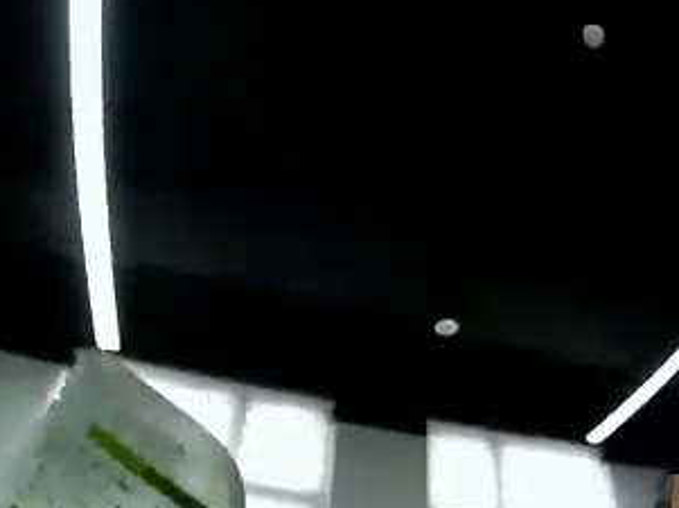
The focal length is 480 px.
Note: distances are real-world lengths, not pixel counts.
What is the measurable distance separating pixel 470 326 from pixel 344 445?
41.65 inches

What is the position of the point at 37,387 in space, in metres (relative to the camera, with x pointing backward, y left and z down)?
(-2.379, 1.803, 0.761)

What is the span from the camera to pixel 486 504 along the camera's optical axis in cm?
269.3

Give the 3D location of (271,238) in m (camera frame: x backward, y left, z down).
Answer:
(-2.448, 0.344, -0.082)

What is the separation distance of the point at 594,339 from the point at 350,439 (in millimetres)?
1726

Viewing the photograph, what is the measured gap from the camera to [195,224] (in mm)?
2399

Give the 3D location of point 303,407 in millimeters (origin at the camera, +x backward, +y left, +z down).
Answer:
(-2928, 215, 969)

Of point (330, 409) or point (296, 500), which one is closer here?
point (296, 500)

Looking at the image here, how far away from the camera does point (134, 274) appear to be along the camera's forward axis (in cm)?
259.1

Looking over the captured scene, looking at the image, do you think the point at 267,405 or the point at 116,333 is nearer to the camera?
the point at 116,333

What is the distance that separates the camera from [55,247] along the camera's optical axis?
2408mm

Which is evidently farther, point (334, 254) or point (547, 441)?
point (547, 441)

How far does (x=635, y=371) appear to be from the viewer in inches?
115.50

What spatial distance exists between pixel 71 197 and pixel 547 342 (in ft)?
9.496

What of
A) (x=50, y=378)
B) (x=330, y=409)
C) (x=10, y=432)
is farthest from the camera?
(x=330, y=409)

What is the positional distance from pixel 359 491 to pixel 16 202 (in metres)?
2.591

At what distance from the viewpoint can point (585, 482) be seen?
3054mm

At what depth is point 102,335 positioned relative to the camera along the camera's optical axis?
7.908 feet

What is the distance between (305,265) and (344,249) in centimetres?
22.9

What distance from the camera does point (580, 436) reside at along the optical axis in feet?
11.122

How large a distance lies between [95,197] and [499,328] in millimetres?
2305

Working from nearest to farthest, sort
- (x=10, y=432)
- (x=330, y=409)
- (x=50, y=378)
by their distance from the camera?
(x=10, y=432)
(x=50, y=378)
(x=330, y=409)

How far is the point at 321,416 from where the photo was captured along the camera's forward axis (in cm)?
292.1
